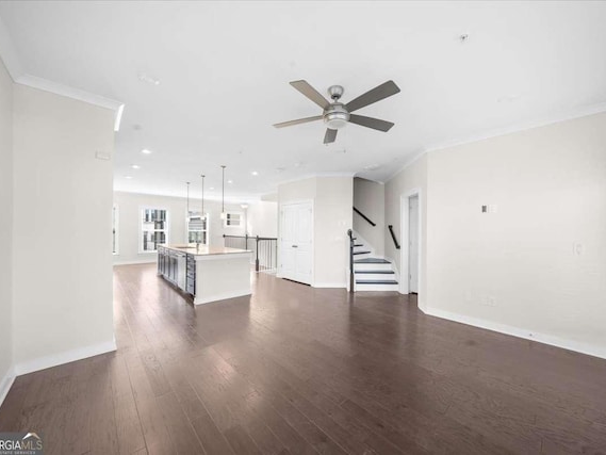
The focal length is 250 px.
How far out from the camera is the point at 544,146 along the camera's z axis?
2.96 m

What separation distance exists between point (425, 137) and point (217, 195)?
27.9ft

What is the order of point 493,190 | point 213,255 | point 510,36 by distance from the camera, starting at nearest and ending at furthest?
point 510,36 → point 493,190 → point 213,255

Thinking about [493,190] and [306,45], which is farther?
[493,190]

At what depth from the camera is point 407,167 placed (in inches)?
202

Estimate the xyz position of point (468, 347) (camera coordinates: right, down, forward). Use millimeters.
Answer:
(1969, 1424, 2849)

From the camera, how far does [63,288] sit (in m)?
2.64

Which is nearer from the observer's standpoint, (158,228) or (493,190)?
(493,190)

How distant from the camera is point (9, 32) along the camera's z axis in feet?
6.32

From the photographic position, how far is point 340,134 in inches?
145

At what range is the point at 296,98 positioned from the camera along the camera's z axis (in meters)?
2.64

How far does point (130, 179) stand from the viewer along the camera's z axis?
24.0ft

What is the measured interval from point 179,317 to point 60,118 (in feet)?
9.47

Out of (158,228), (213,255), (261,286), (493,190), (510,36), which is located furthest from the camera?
(158,228)

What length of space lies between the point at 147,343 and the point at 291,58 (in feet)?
11.3

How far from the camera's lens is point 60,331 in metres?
2.62

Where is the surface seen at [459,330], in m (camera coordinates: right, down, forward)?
(2.19, 1.43, 3.34)

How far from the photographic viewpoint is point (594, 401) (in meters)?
1.92

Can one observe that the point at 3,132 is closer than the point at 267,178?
Yes

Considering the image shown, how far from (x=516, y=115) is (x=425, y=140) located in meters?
1.11

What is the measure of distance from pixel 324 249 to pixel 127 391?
4.49 m

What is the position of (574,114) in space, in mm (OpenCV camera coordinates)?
(3184, -1321, 2734)

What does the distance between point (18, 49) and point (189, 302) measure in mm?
3945
